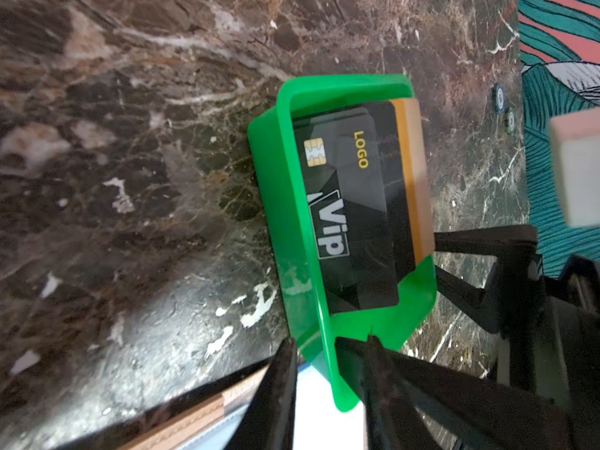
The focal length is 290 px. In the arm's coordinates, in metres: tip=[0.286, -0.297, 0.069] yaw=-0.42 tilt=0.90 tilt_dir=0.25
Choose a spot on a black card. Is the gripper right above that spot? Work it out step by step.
Black card: at (363, 222)
Going straight down, the gripper lands at: (237, 309)
Gap right in the picture ≈ 0.042 m
Gap up in the picture ≈ 0.036 m
Picture right, in the arm's axes = (cos(yaw), sin(yaw)) = (cos(-0.42), sin(-0.42)) = (0.913, -0.408)
Picture up, in the arm's axes = (-sin(yaw), cos(yaw)) = (0.408, 0.913)
Move = gap right × picture right + gap up × picture up = 0.042 × (0.913, -0.408) + 0.036 × (0.408, 0.913) = (0.053, 0.016) m
Goal = tip + move = (0.286, -0.297) + (0.053, 0.016) = (0.339, -0.281) m
Distance to move = √(0.053² + 0.016²) = 0.055 m
Lined up (within 0.02 m)? 0.055 ≥ 0.02, so no
